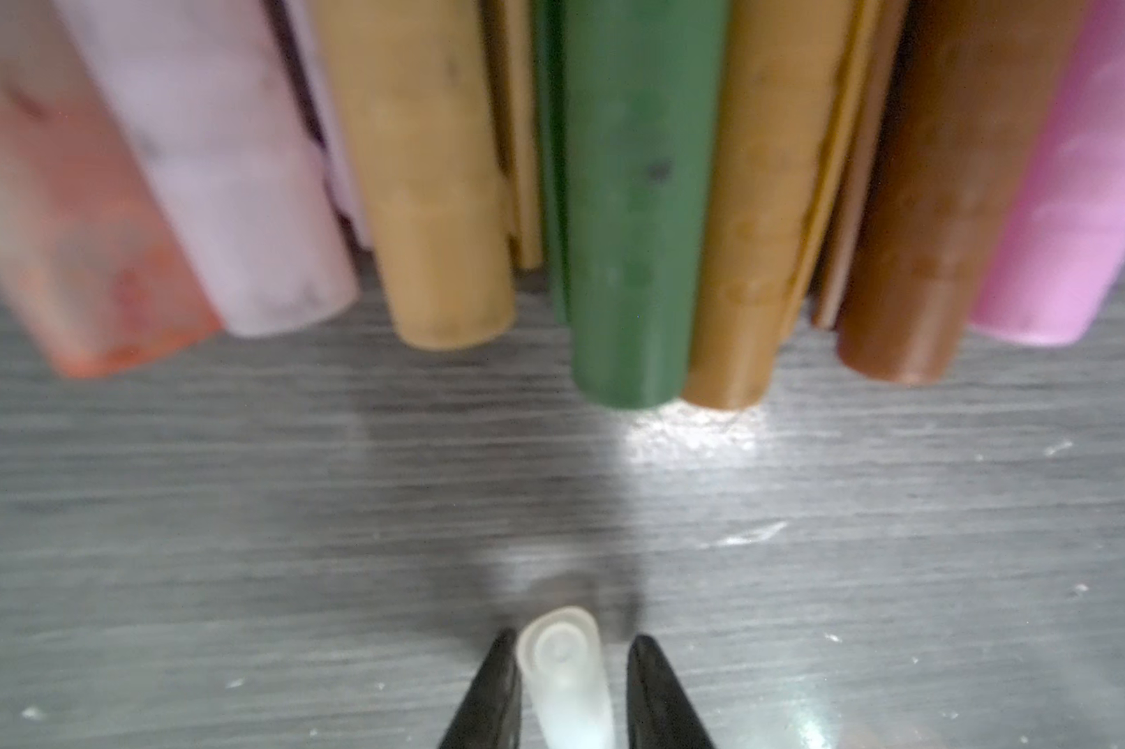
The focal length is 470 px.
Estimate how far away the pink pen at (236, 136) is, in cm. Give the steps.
True size ≈ 1.3 cm
Edge pixels: (149, 181), (296, 106)
Size in the image = √((296 - 149)² + (181 - 106)²) = 165 px
Distance = focal length × true size / size in the image = 470 × 1.3 / 165 = 3.7 cm
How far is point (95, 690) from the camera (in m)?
0.087
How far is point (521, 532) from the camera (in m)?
0.080
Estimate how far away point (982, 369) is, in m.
0.075
